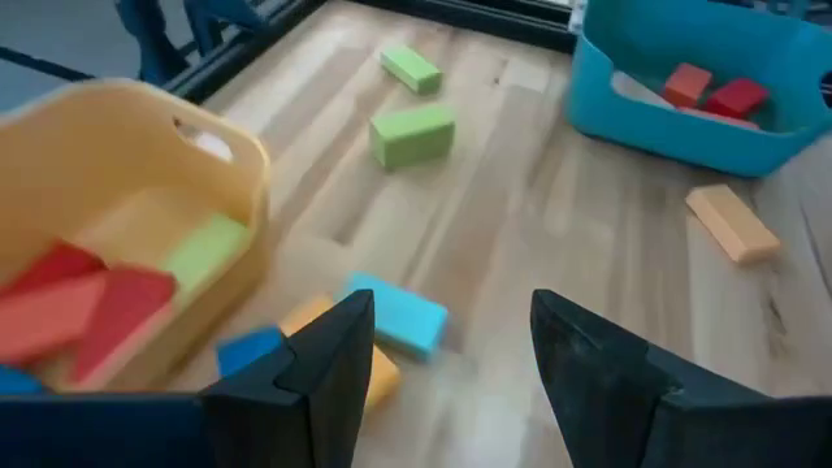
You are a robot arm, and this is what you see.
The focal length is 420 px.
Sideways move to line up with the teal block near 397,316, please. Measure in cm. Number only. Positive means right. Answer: -2.3
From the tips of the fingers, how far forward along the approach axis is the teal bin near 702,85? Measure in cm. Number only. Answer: 31.1
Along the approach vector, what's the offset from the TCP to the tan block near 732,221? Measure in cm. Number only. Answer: 19.1
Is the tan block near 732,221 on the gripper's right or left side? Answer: right
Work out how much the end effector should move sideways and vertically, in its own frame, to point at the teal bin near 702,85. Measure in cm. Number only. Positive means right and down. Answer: (24.9, -5.7)
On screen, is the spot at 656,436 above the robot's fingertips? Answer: no
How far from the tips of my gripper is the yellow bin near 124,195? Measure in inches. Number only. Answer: 10.5
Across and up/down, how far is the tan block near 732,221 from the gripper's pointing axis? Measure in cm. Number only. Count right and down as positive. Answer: (21.6, 3.6)
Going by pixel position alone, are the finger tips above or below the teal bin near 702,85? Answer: below
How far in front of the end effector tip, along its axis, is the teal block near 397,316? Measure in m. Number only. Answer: 0.110
